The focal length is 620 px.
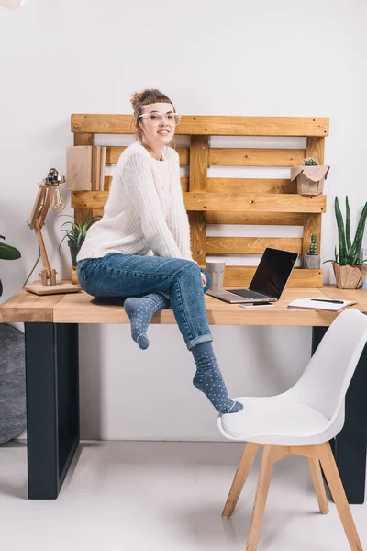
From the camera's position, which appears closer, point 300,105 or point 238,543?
point 238,543

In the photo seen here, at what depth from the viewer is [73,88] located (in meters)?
3.14

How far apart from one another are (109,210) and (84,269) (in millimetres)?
293

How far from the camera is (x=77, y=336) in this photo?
10.9ft

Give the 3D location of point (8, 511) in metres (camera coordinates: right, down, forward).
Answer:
(-0.72, 0.97, 2.56)

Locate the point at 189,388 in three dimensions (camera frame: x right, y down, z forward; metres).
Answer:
(0.03, 0.61, 3.34)

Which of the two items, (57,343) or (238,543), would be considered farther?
(57,343)

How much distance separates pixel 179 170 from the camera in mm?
3053

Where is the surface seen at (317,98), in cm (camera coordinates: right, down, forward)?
(68, -89, 315)

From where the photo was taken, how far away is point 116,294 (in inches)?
104

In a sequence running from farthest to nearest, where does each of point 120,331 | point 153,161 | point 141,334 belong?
point 120,331
point 153,161
point 141,334

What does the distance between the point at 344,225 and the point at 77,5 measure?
1.74 m

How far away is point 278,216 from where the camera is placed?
127 inches

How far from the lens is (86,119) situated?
3086 millimetres

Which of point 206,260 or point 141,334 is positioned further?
point 206,260

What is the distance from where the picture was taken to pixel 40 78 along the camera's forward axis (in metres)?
3.13

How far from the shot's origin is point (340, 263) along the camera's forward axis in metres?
3.13

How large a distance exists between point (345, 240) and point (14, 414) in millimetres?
1933

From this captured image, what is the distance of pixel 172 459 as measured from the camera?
3.11m

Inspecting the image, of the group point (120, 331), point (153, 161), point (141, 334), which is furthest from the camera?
point (120, 331)

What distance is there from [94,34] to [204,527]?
235 centimetres

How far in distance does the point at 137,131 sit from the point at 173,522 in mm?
1691

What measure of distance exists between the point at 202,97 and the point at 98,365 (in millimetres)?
1497
